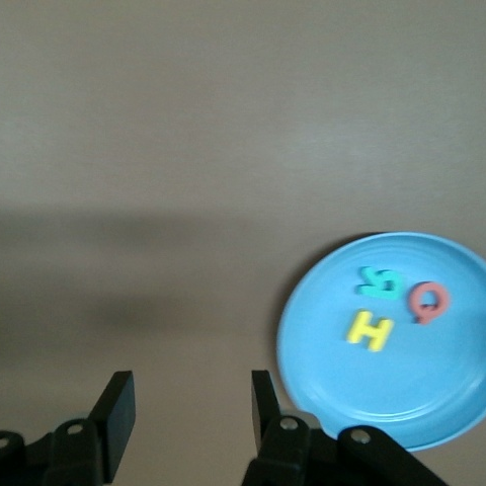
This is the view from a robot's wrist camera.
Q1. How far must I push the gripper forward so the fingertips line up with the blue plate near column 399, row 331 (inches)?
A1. 7.0

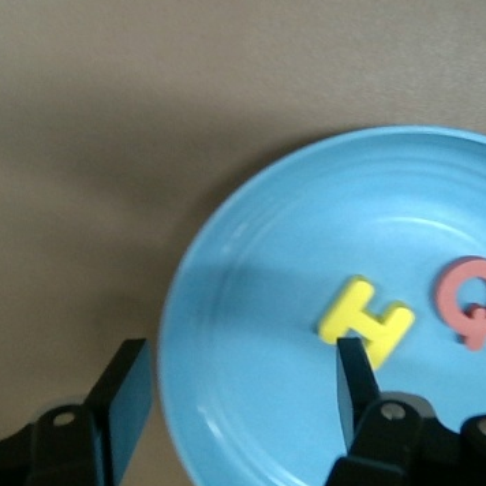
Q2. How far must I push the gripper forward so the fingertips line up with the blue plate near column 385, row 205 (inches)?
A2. 2.3

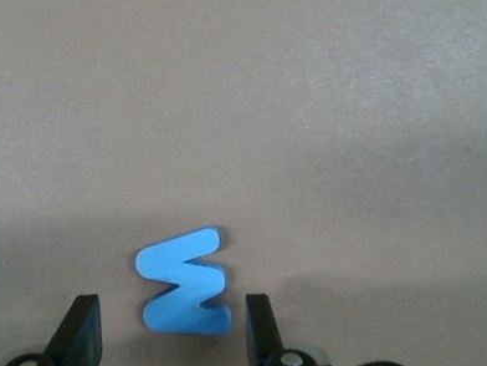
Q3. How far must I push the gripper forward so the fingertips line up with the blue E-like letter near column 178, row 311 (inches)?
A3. 0.5

